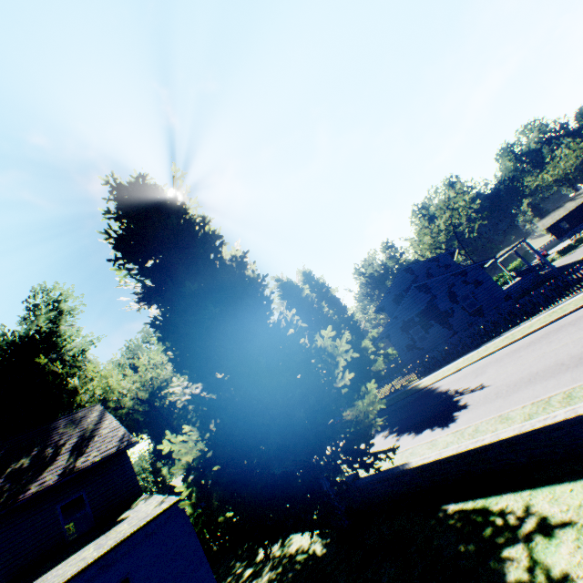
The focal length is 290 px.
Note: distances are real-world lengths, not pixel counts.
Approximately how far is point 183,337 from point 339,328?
21016 mm

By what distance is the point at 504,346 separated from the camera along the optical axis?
16.2 m

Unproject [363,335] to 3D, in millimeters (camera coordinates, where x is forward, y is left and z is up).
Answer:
(54156, -13285, -8208)

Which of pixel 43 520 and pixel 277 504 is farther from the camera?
pixel 43 520

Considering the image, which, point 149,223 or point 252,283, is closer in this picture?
point 252,283

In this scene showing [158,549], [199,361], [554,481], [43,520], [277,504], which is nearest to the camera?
[554,481]

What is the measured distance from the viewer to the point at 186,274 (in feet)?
33.4

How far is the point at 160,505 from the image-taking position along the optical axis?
436 inches

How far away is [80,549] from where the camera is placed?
34.4ft

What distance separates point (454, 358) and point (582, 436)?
57.4ft

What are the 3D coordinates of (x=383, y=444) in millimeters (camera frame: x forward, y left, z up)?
(14211, -4508, -7439)

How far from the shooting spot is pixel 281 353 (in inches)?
380

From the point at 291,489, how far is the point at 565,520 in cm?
572

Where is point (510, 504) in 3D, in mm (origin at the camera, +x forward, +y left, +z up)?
(5609, -4216, -4093)

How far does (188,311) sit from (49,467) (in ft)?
37.2

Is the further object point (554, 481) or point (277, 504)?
point (277, 504)

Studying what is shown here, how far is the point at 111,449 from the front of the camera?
582 inches

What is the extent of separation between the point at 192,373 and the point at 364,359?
20.2 metres

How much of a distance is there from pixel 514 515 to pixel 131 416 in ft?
71.5

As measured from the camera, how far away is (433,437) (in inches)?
421

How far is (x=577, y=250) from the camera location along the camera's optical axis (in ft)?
115

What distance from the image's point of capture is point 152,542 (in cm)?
985

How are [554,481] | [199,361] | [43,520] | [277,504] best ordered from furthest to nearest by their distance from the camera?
[43,520] > [199,361] > [277,504] > [554,481]
